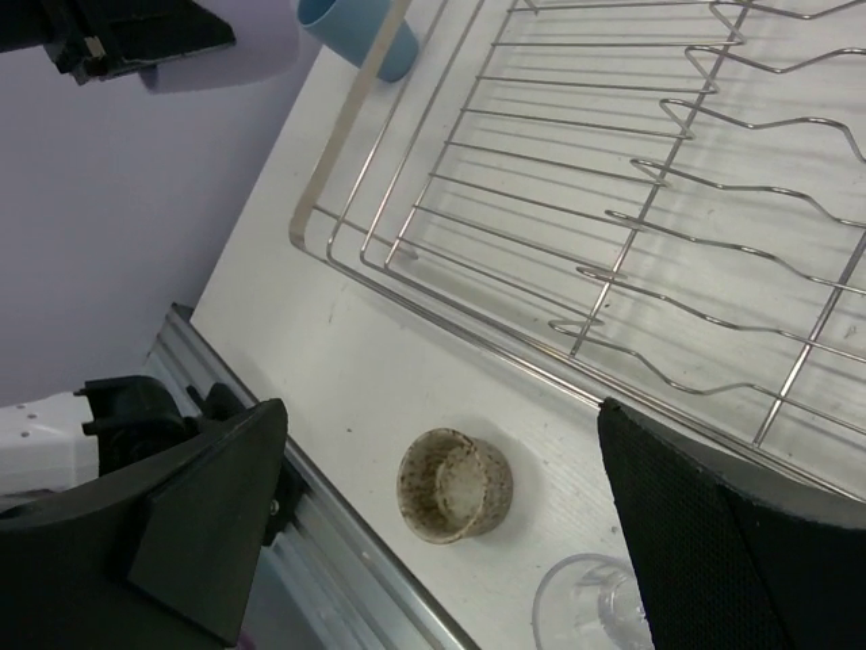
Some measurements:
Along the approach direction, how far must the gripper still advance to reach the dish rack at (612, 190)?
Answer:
22.5 cm along the approach axis.
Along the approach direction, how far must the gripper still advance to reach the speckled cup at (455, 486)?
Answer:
7.5 cm along the approach axis.
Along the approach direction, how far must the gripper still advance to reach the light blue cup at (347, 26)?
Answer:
43.5 cm along the approach axis.
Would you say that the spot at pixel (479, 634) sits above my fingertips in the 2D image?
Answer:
No.
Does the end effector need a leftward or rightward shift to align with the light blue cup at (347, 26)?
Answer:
My answer: left.
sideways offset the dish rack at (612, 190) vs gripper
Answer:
Approximately 11.6 cm right.
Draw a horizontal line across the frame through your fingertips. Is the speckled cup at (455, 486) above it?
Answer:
No.
